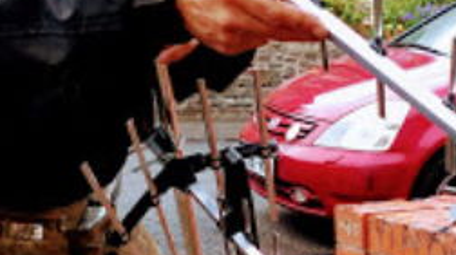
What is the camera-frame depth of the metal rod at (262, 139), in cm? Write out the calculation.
Edges: (254, 63), (268, 224)
Real size across the view ≈ 33.6 cm
Apparent size = √((268 − 254)² + (224 − 63)²) = 162 px
Focal length ≈ 1070 px
Distance = focal length × real size / apparent size = 1070 × 33.6 / 162 = 221.9 cm
